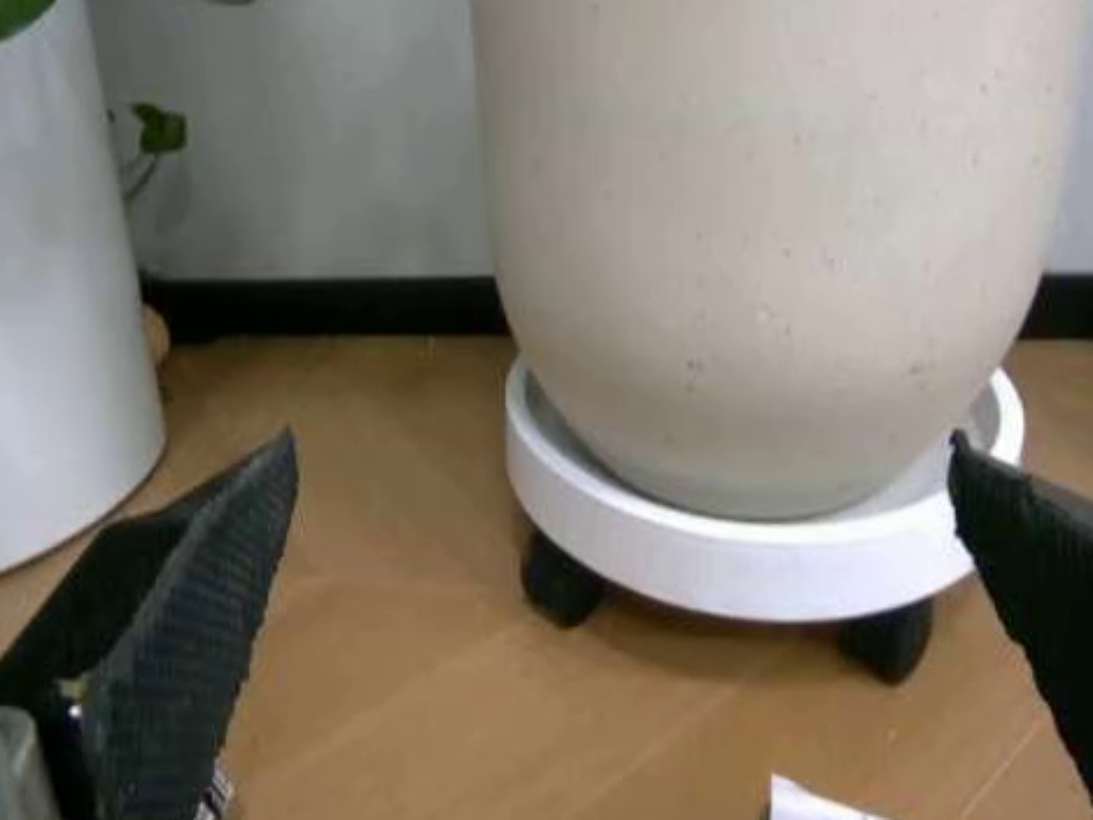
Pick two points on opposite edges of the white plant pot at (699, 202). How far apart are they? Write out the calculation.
Physical span ≈ 33.2 cm
Edges: (490, 202), (1054, 202)
Apparent span = 1054 − 490 = 564 px
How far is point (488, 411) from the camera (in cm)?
85.2
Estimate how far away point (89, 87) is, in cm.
67.6
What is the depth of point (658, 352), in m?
0.451
